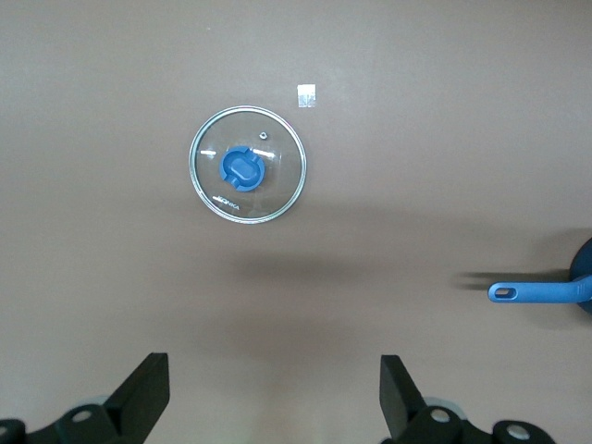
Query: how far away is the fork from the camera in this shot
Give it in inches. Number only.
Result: Not found
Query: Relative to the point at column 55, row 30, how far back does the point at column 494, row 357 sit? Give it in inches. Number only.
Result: 4.4
